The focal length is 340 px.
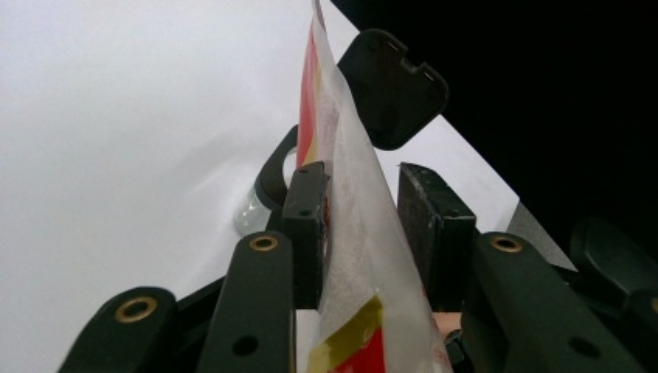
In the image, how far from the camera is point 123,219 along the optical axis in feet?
0.794

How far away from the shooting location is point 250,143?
0.317m

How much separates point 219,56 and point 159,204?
0.170 meters

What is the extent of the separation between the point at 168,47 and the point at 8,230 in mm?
200

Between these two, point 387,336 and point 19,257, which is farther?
point 19,257

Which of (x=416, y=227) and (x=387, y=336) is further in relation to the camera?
(x=416, y=227)

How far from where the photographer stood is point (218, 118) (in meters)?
0.312

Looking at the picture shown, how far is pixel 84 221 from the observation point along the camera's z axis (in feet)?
0.758

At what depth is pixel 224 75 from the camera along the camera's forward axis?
33.5 cm

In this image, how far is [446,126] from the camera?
46.1cm

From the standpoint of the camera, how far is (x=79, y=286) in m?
0.215

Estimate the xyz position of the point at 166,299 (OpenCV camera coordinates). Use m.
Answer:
(-0.029, 0.020, 0.060)

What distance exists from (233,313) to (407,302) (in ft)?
0.119

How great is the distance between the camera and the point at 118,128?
0.878 feet

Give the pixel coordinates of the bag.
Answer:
(326, 100)

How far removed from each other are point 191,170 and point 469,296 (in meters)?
0.254

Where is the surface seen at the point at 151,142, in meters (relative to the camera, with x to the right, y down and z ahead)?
(-0.146, -0.036, 0.275)

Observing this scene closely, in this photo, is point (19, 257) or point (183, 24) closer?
point (19, 257)
